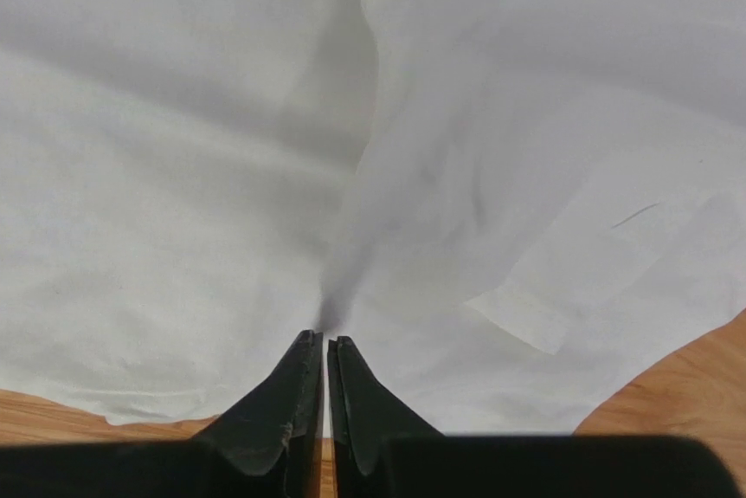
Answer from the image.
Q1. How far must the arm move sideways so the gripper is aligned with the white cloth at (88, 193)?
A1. It comes to 7.0 cm to the left.

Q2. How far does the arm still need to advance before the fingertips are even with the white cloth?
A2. The white cloth is 4.3 cm ahead.

